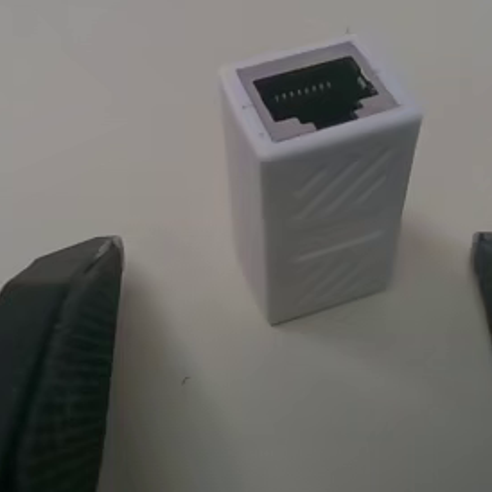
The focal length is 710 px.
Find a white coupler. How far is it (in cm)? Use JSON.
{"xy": [318, 193], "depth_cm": 8.7}
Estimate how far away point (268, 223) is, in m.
0.087
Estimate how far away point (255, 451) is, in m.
0.090
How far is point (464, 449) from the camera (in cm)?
8.8
